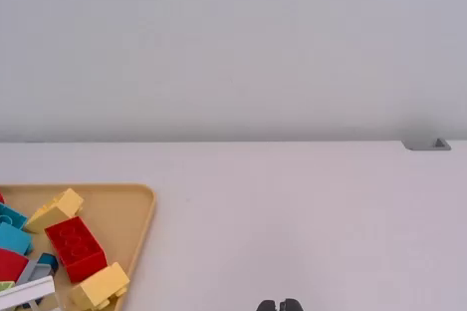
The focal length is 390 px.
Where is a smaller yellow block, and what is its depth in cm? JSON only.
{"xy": [92, 295], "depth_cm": 28.6}
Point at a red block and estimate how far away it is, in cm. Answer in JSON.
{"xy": [81, 255], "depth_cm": 33.1}
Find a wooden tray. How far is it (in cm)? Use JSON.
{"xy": [116, 211], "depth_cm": 41.9}
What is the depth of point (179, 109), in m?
0.561
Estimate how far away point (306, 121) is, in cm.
58.3
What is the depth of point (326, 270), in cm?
35.8
